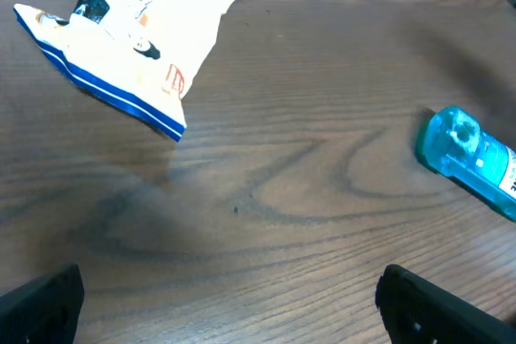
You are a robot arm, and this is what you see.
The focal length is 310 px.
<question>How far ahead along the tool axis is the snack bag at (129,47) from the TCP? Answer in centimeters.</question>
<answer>13.1 cm</answer>
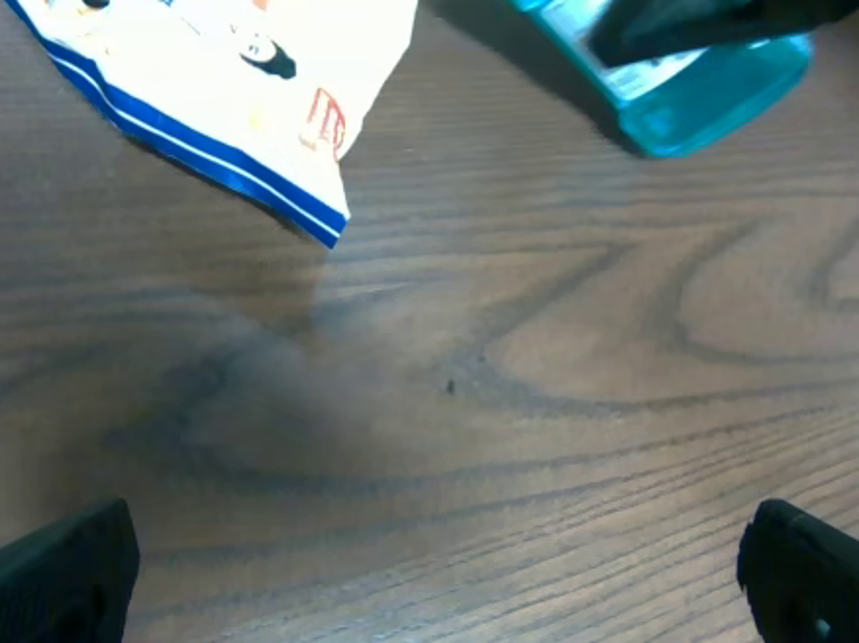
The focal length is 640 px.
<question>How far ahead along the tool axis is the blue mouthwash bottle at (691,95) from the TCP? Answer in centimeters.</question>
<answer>21.9 cm</answer>
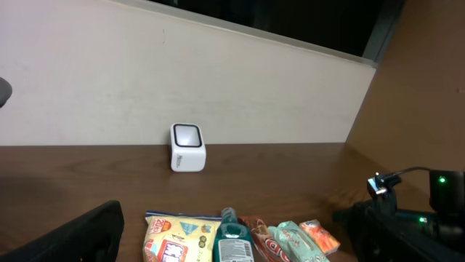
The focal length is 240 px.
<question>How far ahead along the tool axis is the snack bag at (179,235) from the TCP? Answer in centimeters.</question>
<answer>19.4 cm</answer>
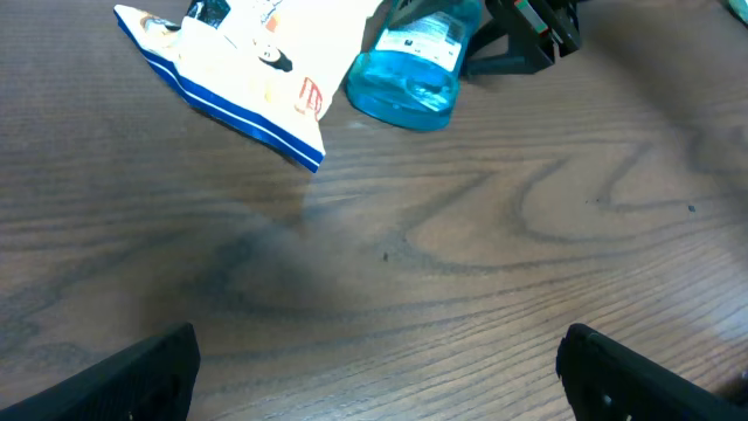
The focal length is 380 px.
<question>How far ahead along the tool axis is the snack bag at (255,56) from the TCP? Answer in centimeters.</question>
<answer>15.1 cm</answer>
